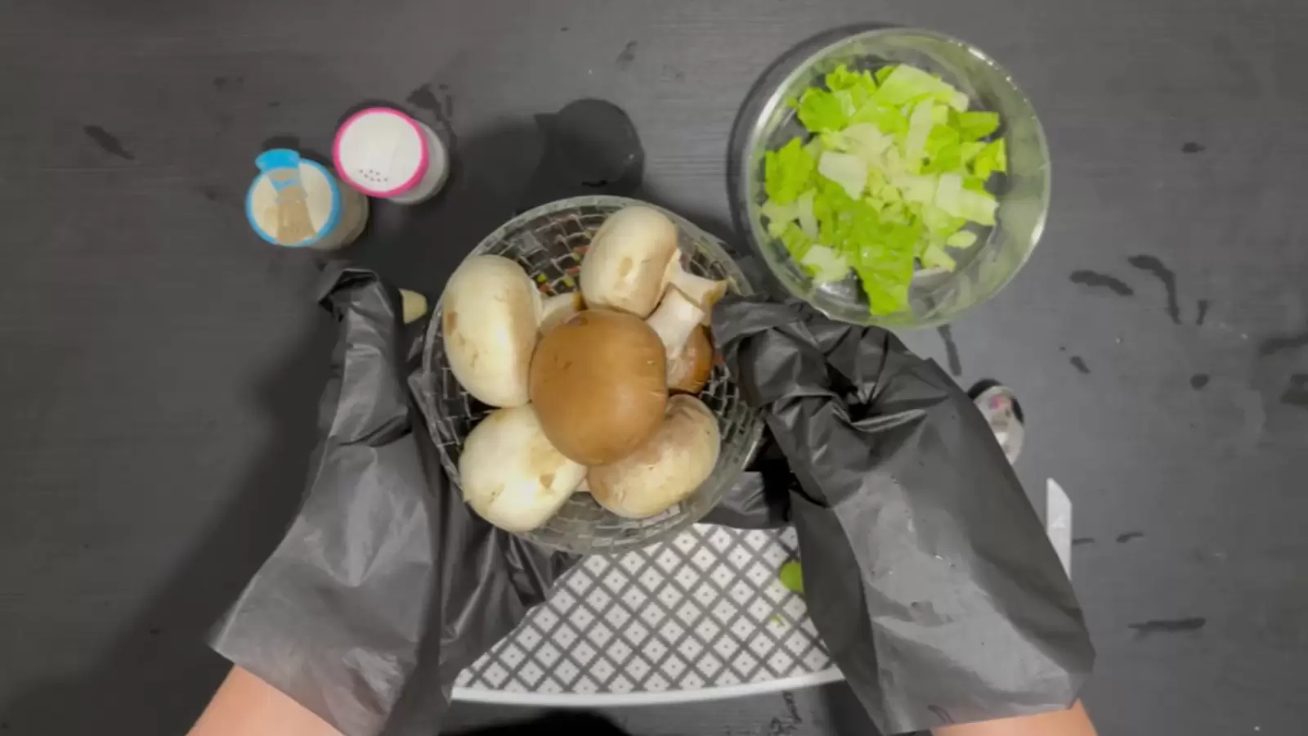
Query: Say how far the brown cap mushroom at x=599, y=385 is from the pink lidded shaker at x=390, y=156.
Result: 17.8 centimetres
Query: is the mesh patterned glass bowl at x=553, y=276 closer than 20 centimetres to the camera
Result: no
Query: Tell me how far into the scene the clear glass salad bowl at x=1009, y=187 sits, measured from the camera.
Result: 52.9 centimetres
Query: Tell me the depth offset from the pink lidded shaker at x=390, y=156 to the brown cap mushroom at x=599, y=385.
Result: -10.8 centimetres
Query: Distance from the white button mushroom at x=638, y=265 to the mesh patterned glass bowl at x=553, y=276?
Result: 7.8 centimetres
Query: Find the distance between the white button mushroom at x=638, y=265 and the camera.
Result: 41.4 centimetres
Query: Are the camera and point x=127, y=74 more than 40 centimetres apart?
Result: yes
